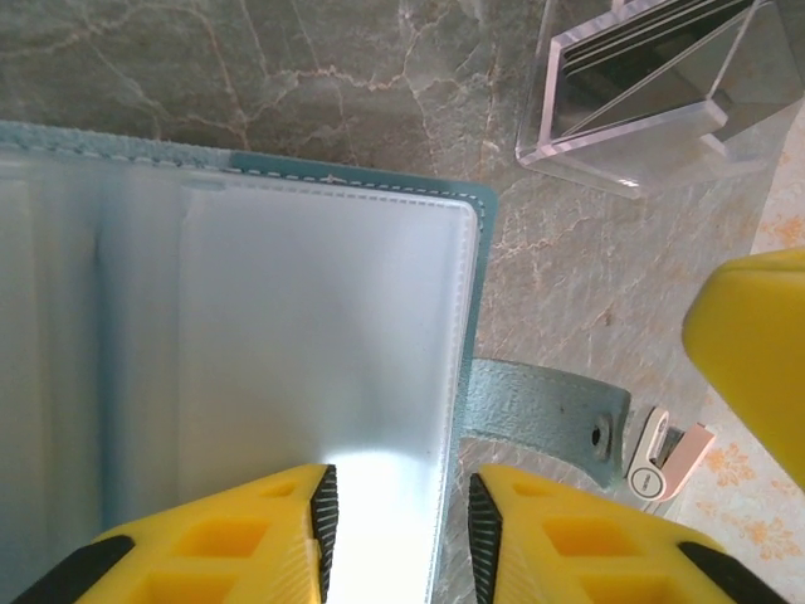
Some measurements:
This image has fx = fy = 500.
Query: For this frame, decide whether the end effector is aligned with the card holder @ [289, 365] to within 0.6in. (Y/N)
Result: N
